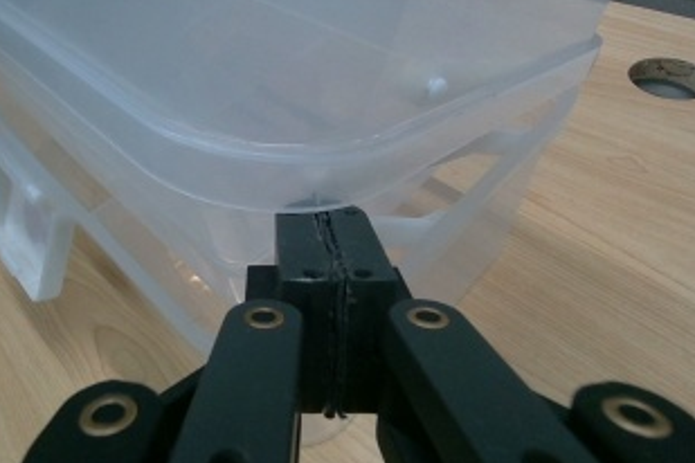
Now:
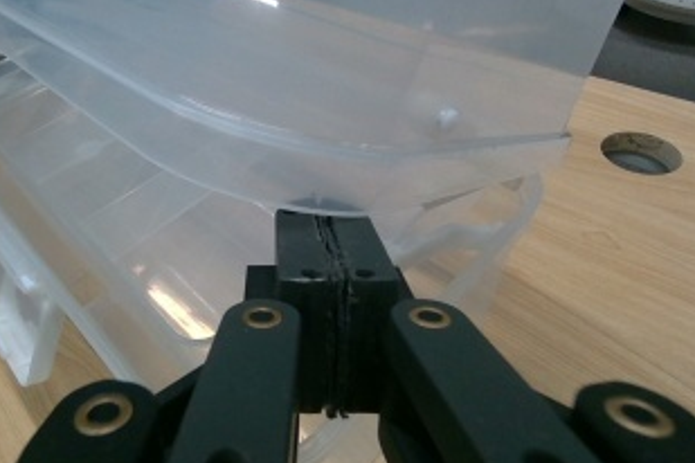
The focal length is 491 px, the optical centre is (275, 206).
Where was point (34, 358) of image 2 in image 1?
[44, 273]
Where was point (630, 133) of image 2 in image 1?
[660, 59]
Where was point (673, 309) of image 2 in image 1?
out of view
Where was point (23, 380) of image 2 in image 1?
[34, 296]
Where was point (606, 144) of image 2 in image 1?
[633, 72]
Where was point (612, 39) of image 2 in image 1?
out of view
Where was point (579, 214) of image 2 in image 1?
[603, 140]
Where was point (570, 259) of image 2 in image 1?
[593, 183]
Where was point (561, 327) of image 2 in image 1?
[583, 248]
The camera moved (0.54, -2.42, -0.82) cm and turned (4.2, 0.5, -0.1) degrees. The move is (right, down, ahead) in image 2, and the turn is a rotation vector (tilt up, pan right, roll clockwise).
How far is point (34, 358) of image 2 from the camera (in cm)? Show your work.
Match in image 1: (44, 273)
Lens distortion: small
With the camera's turn undone = (44, 273) rotated by (-4.2, -0.5, 0.1) degrees = (36, 310)
Shift in y = 310 - 358 = -48 px
Pixels from centre = 310 - 206 = 104 px
Depth = (focal length * move down - pixels from centre * move ahead) / shift = (491 * (-2.42) - 104 * (-0.82)) / (-48) = (-1188.22 - (-85.28)) / (-48) = -1102.94 / (-48) = 23.0 cm
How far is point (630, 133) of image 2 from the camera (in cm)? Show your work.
Match in image 1: (660, 59)
Lens distortion: small
With the camera's turn undone = (660, 59) rotated by (-4.2, -0.5, 0.1) degrees = (646, 99)
Shift in y = 99 - 133 = -34 px
Pixels from centre = 99 - 206 = -107 px
Depth = (focal length * move down - pixels from centre * move ahead) / shift = (491 * (-2.42) - (-107) * (-0.82)) / (-34) = (-1188.22 - 87.74) / (-34) = -1275.96 / (-34) = 37.5 cm
